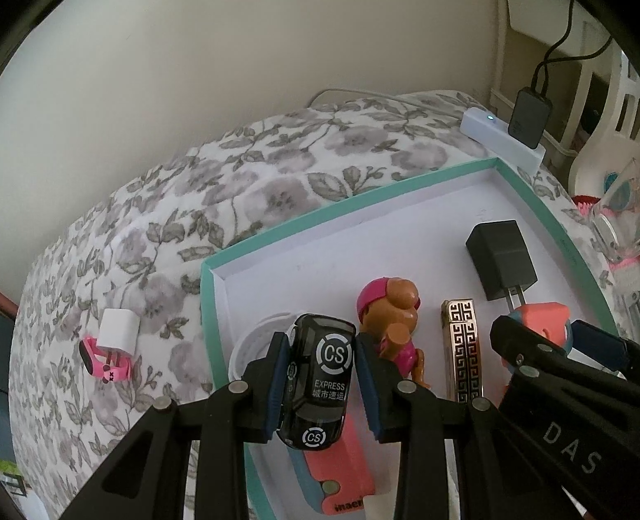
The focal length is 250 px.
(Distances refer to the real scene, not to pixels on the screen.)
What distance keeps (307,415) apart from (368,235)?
143 mm

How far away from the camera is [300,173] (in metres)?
0.256

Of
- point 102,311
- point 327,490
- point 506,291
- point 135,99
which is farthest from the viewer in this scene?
point 135,99

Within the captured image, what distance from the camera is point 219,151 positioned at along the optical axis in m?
0.326

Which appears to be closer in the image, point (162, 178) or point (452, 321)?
point (452, 321)

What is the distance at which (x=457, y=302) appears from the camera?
14.4cm

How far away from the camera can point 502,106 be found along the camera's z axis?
12.89 inches

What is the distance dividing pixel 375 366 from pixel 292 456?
8.9 cm

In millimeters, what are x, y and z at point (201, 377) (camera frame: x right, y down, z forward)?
(-94, 91, 168)

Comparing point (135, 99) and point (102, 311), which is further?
point (135, 99)

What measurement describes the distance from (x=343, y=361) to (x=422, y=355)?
0.043 m

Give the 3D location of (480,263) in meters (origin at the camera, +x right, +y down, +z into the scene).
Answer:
(0.119, 0.001, 0.160)

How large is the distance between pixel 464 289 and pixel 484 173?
129 mm

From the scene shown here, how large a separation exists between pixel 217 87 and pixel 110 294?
342 mm

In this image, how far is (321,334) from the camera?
0.113 meters

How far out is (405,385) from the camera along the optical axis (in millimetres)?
75

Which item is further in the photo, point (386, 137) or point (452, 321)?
point (386, 137)

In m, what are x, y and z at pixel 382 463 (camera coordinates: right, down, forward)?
(0.039, 0.124, 0.115)

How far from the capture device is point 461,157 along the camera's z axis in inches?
9.33

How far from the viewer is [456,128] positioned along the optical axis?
269mm

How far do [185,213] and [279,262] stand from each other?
156 mm

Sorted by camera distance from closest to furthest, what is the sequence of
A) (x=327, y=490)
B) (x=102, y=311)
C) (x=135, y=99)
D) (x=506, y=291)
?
(x=327, y=490), (x=506, y=291), (x=102, y=311), (x=135, y=99)

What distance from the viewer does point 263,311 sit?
7.22 inches
